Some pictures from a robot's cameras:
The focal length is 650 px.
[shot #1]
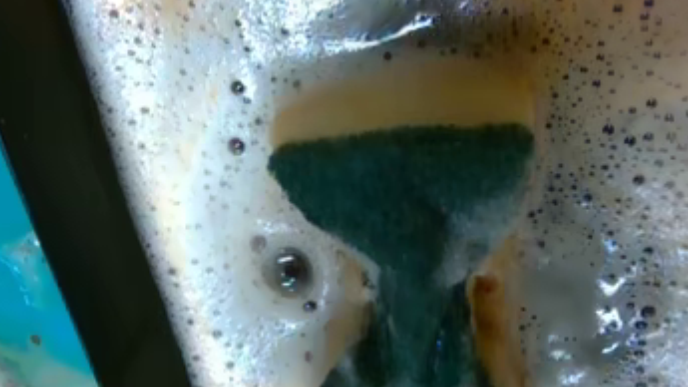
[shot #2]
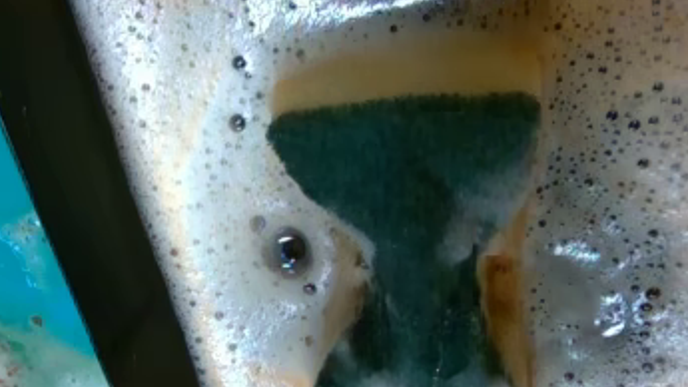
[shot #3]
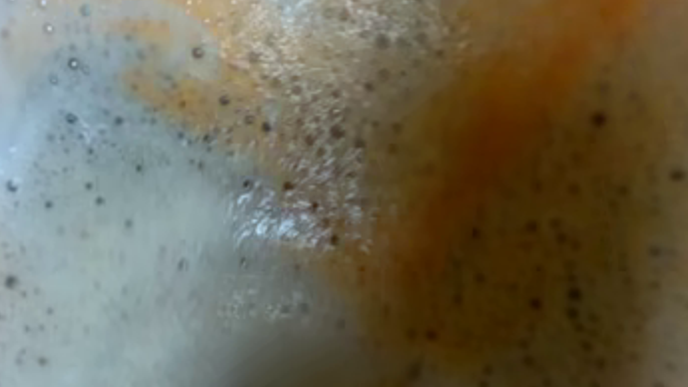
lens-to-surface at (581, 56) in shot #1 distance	13.3 cm
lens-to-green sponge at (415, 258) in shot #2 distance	13.4 cm
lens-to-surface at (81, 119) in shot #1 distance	14.8 cm
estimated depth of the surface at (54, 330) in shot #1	19.4 cm
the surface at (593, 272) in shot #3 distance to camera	8.0 cm
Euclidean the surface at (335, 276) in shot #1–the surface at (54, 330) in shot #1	9.5 cm
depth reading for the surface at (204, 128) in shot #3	8.4 cm
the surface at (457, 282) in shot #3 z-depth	8.2 cm
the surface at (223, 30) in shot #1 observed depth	14.3 cm
